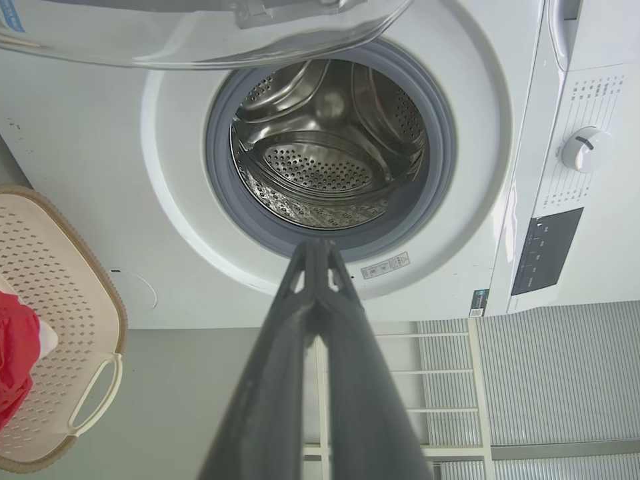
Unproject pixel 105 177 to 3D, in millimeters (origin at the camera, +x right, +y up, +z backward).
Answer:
(-316, 92, -472)

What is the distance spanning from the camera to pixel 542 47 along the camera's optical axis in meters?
0.346

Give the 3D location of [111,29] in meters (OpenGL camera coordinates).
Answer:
(-0.243, 0.244, -0.361)

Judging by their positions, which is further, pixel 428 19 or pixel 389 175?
pixel 389 175

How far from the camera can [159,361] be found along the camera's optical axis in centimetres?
80.4

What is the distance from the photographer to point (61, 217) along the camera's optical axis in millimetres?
407

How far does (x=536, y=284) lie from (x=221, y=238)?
1.763 ft

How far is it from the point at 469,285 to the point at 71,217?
2.154ft

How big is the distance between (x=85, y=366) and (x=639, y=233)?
89.6 cm

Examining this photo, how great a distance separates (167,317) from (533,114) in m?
0.681

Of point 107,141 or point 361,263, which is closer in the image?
point 107,141

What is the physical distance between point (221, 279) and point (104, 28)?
0.382 metres

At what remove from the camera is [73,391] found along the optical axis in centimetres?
45.2

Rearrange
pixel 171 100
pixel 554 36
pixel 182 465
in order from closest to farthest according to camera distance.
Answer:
pixel 554 36 < pixel 171 100 < pixel 182 465

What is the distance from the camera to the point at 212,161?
46.2 centimetres

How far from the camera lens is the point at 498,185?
17.52 inches

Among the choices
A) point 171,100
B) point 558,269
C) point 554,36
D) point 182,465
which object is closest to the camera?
point 554,36

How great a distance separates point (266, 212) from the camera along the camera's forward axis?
1.763 feet

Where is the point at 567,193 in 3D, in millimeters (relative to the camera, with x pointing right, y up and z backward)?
(356, 68, -456)

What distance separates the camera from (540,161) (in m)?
0.425

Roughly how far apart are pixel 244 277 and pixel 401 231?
0.910 feet

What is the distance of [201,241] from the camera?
0.536m

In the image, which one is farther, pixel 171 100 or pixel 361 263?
pixel 361 263
